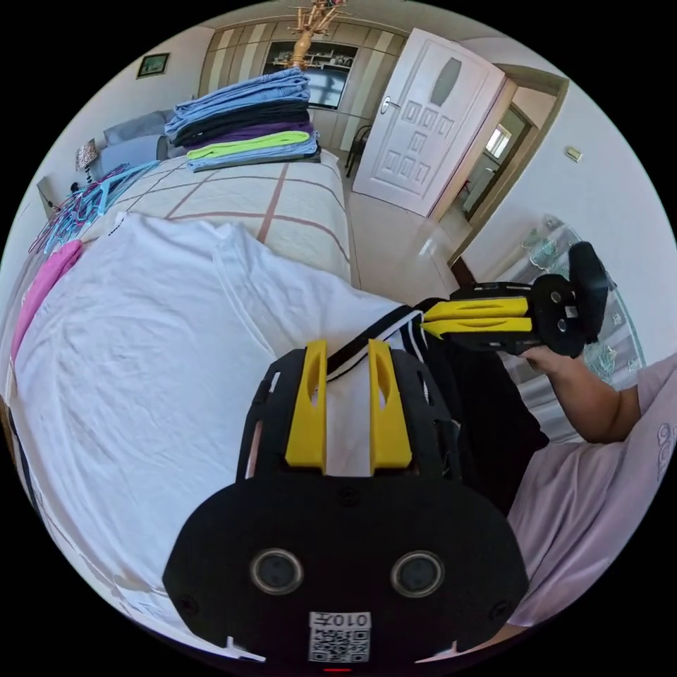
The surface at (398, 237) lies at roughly 156.5 cm from the camera.
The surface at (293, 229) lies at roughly 27.6 cm from the camera.
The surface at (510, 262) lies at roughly 101.8 cm from the camera.
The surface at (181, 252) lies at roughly 19.9 cm from the camera.
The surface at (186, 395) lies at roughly 13.6 cm from the camera.
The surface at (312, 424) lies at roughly 7.4 cm from the camera.
